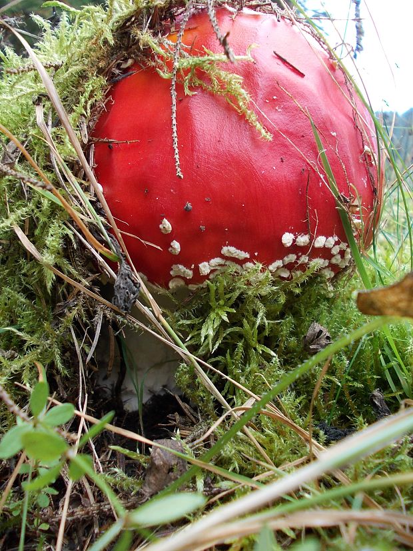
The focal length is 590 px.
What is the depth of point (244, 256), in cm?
19.3
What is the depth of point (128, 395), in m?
0.240
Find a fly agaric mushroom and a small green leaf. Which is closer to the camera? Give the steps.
Fly agaric mushroom: pixel (238, 160), depth ~ 18.6 cm
Small green leaf: pixel (166, 509), depth ~ 10.9 cm
Comparison: 10.9 < 18.6
Closer: small green leaf
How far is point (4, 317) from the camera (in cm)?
21.0
